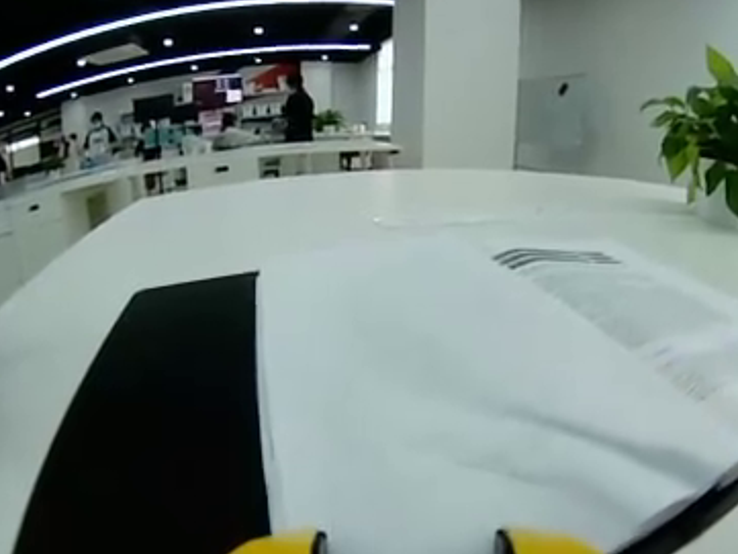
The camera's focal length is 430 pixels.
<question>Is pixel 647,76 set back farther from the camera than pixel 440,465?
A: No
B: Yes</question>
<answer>B</answer>
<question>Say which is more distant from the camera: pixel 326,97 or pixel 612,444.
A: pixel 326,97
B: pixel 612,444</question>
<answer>A</answer>
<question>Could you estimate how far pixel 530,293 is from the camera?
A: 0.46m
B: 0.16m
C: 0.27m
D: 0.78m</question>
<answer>C</answer>
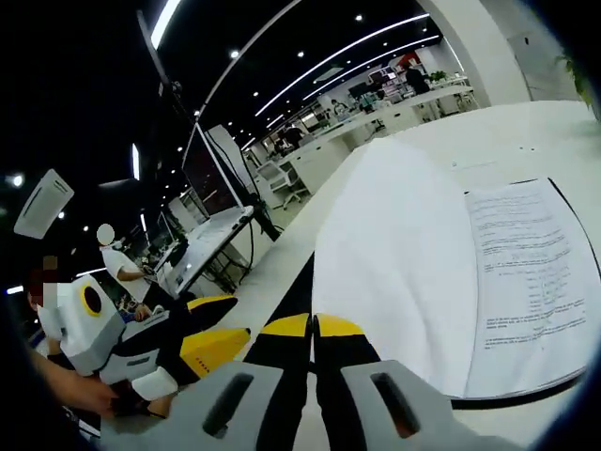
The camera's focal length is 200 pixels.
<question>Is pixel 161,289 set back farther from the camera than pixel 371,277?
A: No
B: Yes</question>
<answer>B</answer>
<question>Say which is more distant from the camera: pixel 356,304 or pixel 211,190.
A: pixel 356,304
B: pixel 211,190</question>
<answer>B</answer>
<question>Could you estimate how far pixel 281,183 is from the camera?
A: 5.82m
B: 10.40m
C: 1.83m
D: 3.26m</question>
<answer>D</answer>
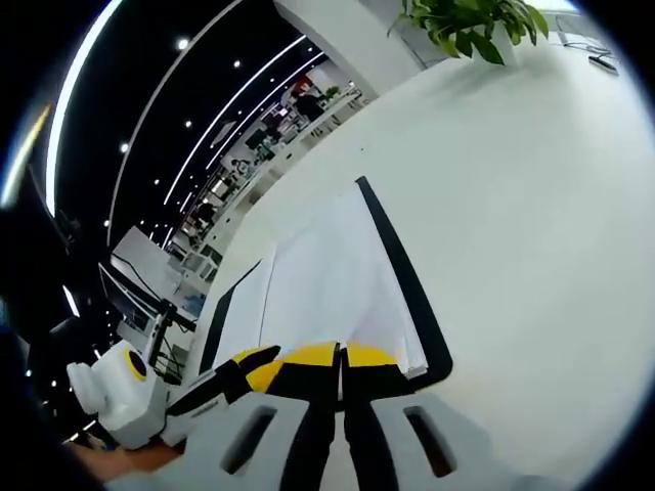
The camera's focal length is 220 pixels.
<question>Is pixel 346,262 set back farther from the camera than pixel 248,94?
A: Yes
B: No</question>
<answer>B</answer>
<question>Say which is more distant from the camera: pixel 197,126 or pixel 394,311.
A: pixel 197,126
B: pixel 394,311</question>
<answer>A</answer>
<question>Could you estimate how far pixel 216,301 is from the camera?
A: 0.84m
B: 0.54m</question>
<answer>B</answer>
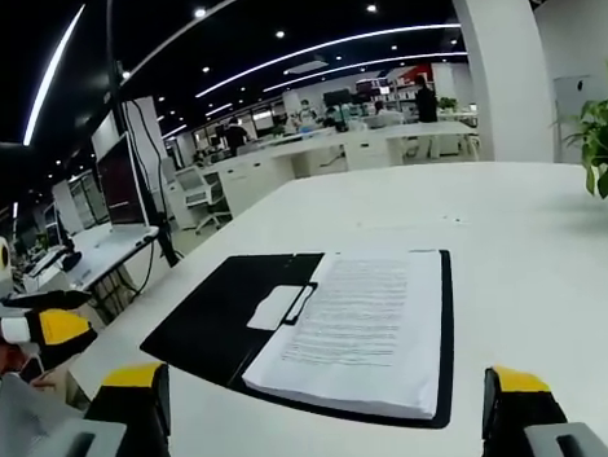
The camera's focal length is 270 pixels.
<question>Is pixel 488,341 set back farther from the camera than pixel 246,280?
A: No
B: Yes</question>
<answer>A</answer>
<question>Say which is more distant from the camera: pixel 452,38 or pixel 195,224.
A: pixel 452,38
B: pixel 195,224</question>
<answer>A</answer>
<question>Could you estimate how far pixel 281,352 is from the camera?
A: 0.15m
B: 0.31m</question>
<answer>B</answer>
